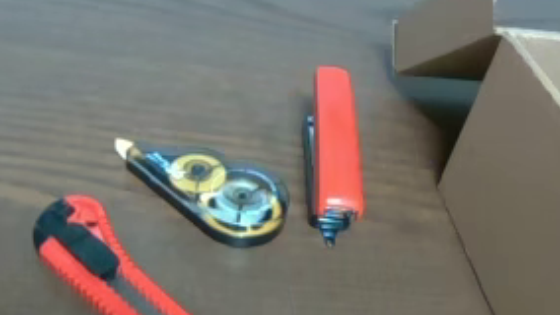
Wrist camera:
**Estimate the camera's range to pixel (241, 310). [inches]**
The camera is separated from pixel (241, 310) by 11.0 in.

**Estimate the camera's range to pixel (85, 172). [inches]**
The camera is separated from pixel (85, 172) by 13.1 in.

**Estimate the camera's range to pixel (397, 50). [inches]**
The camera is separated from pixel (397, 50) by 17.0 in.

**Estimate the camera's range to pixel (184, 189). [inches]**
The camera is separated from pixel (184, 189) by 12.5 in.

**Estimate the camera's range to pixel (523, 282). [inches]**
The camera is separated from pixel (523, 282) by 11.0 in.

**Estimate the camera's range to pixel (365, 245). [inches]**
The camera is separated from pixel (365, 245) by 12.8 in.

